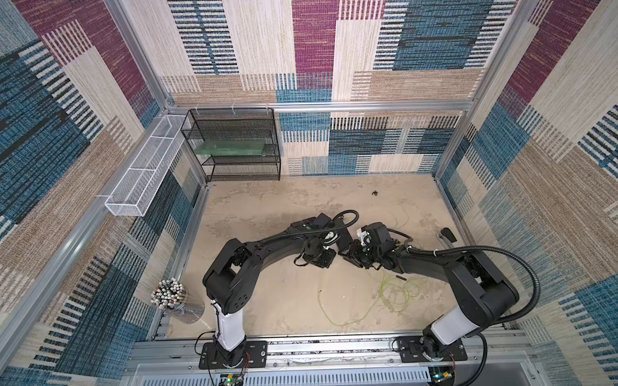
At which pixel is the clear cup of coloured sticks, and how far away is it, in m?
(170, 295), 0.683 m
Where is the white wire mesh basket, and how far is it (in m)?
(153, 170), 0.727 m
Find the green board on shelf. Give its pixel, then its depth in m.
(202, 147), 1.031 m
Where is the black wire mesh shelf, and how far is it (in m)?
(235, 144), 1.083 m
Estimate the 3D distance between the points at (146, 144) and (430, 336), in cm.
103.7
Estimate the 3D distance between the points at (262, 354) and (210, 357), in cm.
15.5
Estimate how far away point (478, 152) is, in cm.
96.9
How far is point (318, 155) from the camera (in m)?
1.18
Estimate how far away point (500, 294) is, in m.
0.47
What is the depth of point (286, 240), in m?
0.60
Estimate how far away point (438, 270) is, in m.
0.55
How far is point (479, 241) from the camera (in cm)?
98.8
